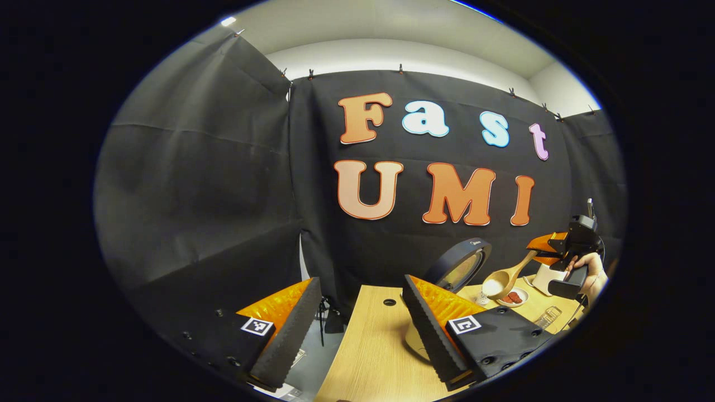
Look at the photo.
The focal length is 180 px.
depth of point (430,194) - 0.767m
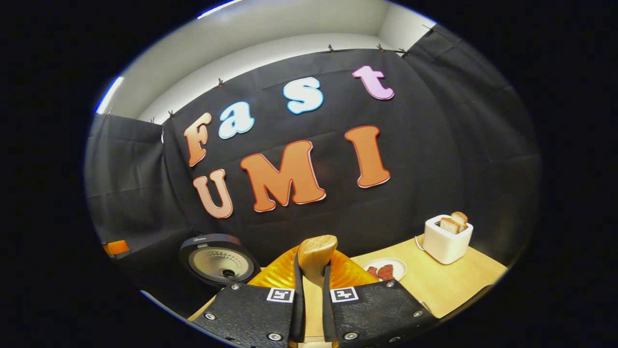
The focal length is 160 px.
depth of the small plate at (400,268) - 0.428m
